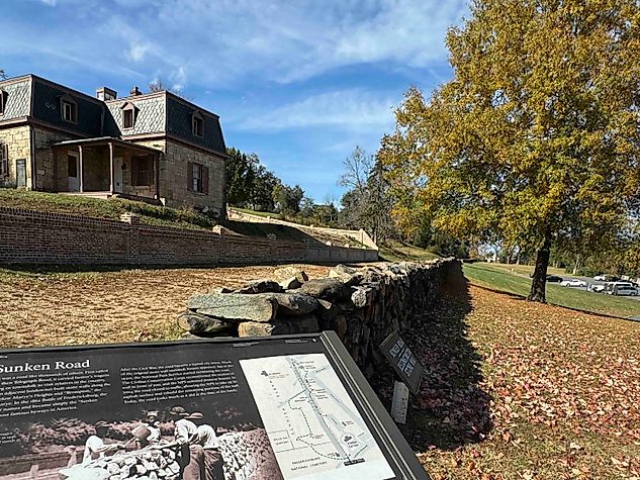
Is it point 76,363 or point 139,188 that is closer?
point 76,363

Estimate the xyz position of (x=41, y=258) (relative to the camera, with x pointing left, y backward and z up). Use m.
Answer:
(5.91, -9.11, -0.39)

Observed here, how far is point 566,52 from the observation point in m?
12.2

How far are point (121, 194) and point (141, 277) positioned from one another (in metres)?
11.6

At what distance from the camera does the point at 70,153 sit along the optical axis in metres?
20.7

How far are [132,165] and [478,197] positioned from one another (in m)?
16.9

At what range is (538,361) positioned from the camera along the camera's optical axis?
7.10 m

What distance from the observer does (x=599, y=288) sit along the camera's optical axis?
53224 mm

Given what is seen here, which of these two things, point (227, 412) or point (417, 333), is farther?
point (417, 333)

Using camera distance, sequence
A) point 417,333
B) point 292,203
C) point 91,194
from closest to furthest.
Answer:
point 417,333 < point 91,194 < point 292,203

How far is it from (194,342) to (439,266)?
46.3ft

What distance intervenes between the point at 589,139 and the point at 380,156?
22.6 ft

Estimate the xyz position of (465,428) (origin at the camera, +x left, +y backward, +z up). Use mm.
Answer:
(-1488, -4544, -1939)

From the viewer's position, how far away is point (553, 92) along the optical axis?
38.0ft

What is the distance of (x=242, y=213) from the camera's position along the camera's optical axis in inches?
1483

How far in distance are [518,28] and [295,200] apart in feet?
166

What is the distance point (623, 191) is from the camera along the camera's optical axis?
11.4m

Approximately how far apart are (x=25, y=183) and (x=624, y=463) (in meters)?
22.9

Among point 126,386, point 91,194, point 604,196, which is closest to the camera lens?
point 126,386

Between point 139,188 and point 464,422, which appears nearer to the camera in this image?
point 464,422

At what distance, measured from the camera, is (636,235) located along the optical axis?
12.6 m

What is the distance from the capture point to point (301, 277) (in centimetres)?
529

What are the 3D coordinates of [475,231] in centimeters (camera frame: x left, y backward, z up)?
(-474, -1356, 25)
